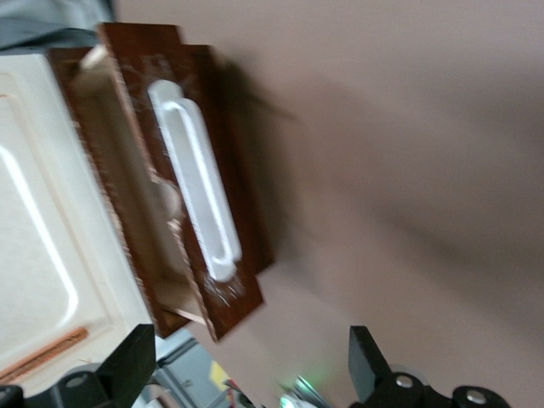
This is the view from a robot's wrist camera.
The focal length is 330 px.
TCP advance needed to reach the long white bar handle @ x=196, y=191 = 7 in
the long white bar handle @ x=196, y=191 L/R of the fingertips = Left
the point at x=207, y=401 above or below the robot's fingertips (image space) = Below
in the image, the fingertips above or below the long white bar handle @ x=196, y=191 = Below
